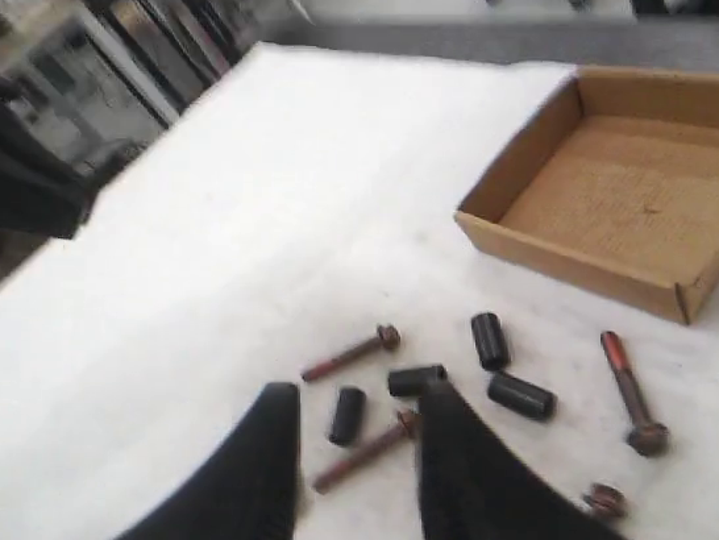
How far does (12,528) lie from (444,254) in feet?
1.252

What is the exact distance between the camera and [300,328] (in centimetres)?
48.6

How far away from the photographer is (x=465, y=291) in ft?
1.437

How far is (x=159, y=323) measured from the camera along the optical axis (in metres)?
0.570

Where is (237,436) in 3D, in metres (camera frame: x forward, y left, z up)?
(0.094, 0.018, -0.024)

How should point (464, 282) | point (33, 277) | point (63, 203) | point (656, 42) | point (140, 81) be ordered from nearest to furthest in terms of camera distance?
1. point (63, 203)
2. point (464, 282)
3. point (656, 42)
4. point (33, 277)
5. point (140, 81)

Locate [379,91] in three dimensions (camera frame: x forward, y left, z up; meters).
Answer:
(0.648, -0.021, 0.181)

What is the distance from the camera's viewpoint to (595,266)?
0.360 metres

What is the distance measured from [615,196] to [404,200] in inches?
6.49

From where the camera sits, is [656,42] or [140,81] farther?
[140,81]

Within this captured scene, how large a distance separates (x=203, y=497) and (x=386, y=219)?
0.450 meters

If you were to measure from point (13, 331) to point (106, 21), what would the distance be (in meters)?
1.495

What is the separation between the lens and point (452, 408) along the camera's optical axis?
4.05 inches

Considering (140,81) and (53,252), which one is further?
(140,81)

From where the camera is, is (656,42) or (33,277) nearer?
(656,42)

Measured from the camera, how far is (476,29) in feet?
2.106

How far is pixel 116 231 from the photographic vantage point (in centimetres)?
71.0

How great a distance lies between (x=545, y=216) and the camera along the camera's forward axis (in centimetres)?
44.5

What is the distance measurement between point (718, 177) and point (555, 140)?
0.377ft

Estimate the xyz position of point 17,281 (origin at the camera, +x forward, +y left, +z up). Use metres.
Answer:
(0.739, 0.389, -0.012)

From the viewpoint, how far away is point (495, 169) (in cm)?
45.2

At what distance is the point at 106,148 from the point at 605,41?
104.31 inches

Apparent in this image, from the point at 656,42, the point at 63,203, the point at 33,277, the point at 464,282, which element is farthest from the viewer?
the point at 33,277
